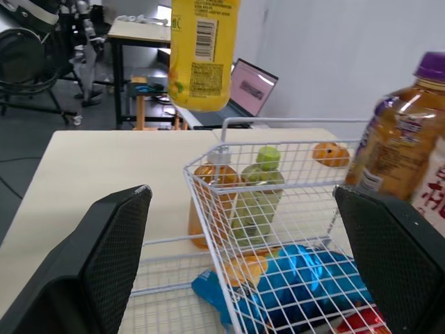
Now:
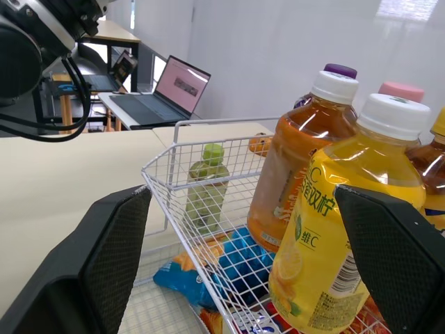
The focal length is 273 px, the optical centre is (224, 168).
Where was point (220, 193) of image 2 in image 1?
[271, 202]
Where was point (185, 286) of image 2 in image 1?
[220, 301]
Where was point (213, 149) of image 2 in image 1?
[266, 151]
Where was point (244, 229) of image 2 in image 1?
[293, 247]
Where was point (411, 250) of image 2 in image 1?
on the gripper
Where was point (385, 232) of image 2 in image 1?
on the gripper
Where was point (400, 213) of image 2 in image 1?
on the gripper
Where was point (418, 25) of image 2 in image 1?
out of view
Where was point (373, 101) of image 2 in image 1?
out of view
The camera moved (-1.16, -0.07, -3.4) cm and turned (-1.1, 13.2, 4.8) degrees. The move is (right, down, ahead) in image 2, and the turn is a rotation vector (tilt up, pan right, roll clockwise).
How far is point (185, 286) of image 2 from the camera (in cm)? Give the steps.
In image 1: (220, 301)
Lens distortion: small
Corrected for the turn = (220, 301) rotated by (1.1, -13.2, -4.8) degrees = (167, 300)
Parallax in x = 167 - 185 = -18 px
Pixels from centre = 167 - 224 = -57 px
Depth = (focal length * move right - pixels from centre * move ahead) / parallax = (273 * (-1.16) - (-57) * (-3.4)) / (-18) = (-316.68 - 193.8) / (-18) = -510.48 / (-18) = 28.4 cm
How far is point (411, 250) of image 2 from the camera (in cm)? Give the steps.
In image 1: it moves with the camera, so can't triangulate
Depth: about 6.4 cm
